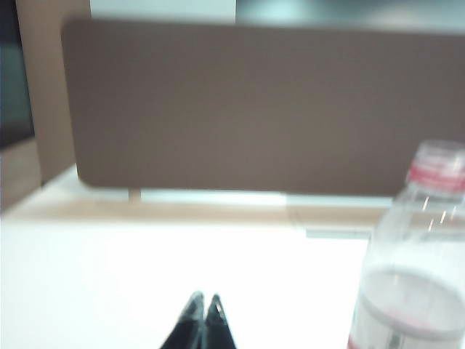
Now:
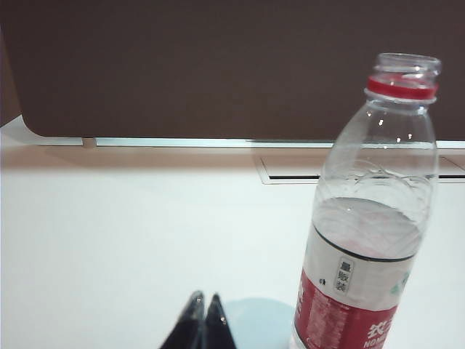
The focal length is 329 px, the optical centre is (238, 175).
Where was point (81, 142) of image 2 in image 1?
[128, 197]
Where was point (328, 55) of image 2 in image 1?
[359, 118]
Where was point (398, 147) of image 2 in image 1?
[441, 230]
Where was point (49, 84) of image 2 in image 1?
[104, 145]
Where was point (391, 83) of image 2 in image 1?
[433, 172]
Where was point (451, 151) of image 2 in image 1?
out of view
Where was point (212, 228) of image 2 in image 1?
[252, 286]
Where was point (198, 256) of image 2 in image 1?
[241, 314]
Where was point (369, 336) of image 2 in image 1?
out of view
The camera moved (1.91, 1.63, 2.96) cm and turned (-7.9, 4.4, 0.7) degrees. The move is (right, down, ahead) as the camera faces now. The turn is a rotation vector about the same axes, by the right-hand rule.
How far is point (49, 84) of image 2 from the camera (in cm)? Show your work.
Match in image 1: (104, 145)
Lens distortion: small
Corrected for the turn = (104, 145) rotated by (7.9, -4.4, -0.7) degrees = (69, 98)
Disparity in x = 69 − 49 = 20 px
Pixels from centre = 69 − 238 = -169 px
Depth = (focal length × move right − pixels from centre × move ahead) / disparity = (329 × 1.91 − (-169) × 2.96) / 20 = (628.39 − (-500.24)) / 20 = 1128.63 / 20 = 56.4 cm
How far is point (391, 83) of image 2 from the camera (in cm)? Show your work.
Match in image 1: (433, 172)
Lens distortion: small
Corrected for the turn = (433, 172) rotated by (7.9, -4.4, -0.7) degrees = (402, 125)
Disparity in y = 125 − 83 = 42 px
Pixels from centre = 125 − 175 = -50 px
Depth = (focal length × move down − pixels from centre × move ahead) / disparity = (329 × 1.63 − (-50) × 2.96) / 42 = (536.27 − (-148)) / 42 = 684.27 / 42 = 16.3 cm
